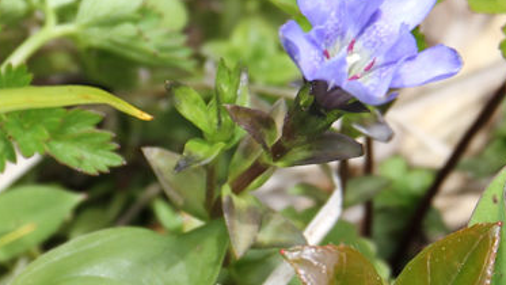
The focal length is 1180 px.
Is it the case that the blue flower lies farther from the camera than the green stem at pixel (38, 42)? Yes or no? no
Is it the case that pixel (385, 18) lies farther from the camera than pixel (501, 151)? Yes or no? no
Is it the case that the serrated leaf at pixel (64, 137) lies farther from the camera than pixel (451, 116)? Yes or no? no
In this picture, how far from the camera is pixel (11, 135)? 14.0cm
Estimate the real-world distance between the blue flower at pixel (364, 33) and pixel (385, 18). 0.3cm
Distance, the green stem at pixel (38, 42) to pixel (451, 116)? 8.3cm
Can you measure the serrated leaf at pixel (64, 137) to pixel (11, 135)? 0.6cm
